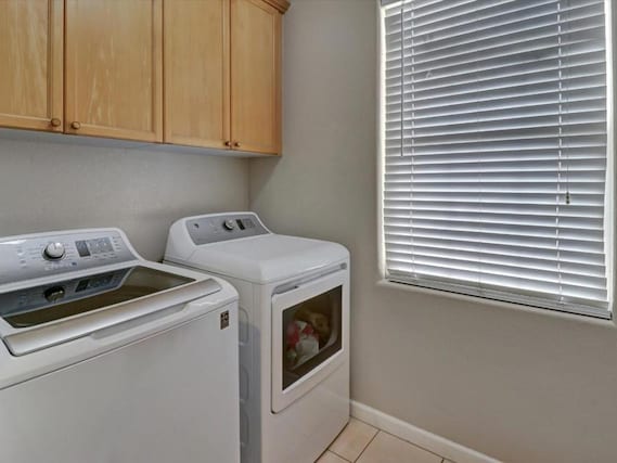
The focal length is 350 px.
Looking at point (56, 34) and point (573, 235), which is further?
point (573, 235)

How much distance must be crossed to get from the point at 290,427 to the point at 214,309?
27.4 inches

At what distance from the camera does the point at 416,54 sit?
5.31 feet

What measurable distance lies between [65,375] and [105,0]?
1.26 meters

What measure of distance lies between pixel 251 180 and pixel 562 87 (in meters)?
1.64

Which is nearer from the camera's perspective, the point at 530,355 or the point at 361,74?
the point at 530,355

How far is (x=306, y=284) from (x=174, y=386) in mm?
665

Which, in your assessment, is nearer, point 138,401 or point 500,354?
point 138,401

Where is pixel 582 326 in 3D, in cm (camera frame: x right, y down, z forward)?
(100, 35, 131)

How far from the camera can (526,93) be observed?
1.38m

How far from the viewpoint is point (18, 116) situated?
1.03 m

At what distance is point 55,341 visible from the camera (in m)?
0.74

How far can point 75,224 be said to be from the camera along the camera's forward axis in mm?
1465

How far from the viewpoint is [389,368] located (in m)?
1.78

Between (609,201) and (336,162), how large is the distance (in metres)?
1.13

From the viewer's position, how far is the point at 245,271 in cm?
130

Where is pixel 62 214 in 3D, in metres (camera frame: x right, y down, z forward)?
(-1.04, -0.07, 1.43)

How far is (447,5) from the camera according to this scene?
1532mm

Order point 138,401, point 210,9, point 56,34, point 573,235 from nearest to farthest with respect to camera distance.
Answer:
point 138,401 < point 56,34 < point 573,235 < point 210,9

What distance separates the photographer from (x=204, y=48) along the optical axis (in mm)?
1564

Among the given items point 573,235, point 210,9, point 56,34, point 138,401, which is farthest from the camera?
point 210,9

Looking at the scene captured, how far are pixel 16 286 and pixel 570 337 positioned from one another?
193 centimetres

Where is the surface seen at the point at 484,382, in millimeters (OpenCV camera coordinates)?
(756, 651, 1526)
